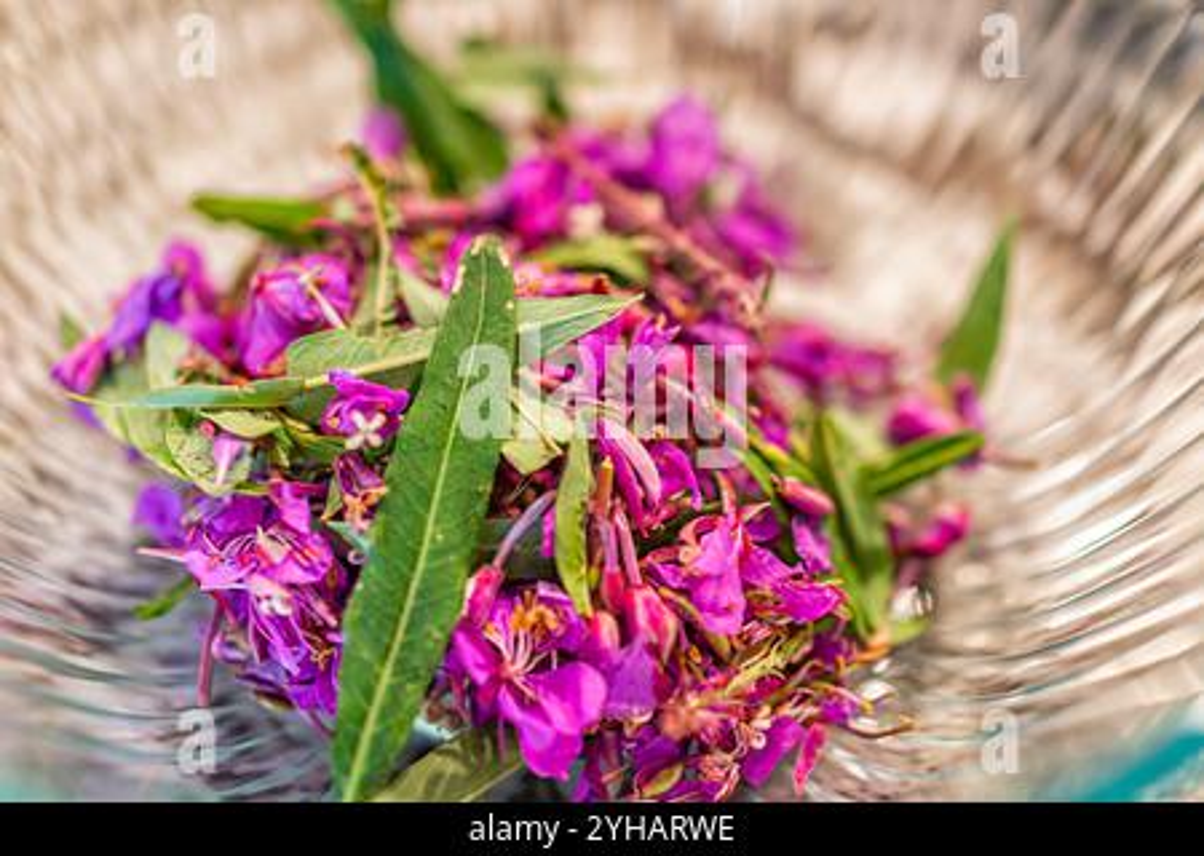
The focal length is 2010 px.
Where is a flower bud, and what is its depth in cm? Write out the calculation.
Position in the image: (651, 619)
Opposite edges: (630, 589), (670, 651)
Apparent span = √((670 - 630)² + (651 - 589)²) = 74 px
Real span ≈ 1.0 cm
Depth = focal length × real span / apparent span = 2010 × 1.0 / 74 = 27.2 cm
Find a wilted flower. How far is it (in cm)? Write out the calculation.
Position in the image: (531, 675)
Opposite edges: (498, 597), (568, 771)
Apparent span = √((568 - 498)² + (771 - 597)²) = 188 px
Real span ≈ 2.6 cm
Depth = focal length × real span / apparent span = 2010 × 2.6 / 188 = 27.8 cm
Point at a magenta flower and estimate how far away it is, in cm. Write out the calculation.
Position in the image: (274, 587)
Opposite edges: (236, 496), (327, 712)
Apparent span = √((327 - 236)² + (712 - 496)²) = 234 px
Real span ≈ 3.3 cm
Depth = focal length × real span / apparent span = 2010 × 3.3 / 234 = 28.3 cm
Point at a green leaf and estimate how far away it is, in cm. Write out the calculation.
Position in the image: (424, 533)
Opposite edges: (354, 795), (493, 244)
Apparent span = √((493 - 354)² + (795 - 244)²) = 568 px
Real span ≈ 7.8 cm
Depth = focal length × real span / apparent span = 2010 × 7.8 / 568 = 27.6 cm
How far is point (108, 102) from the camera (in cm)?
38.6
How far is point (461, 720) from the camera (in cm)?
29.0
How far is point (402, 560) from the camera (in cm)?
27.5
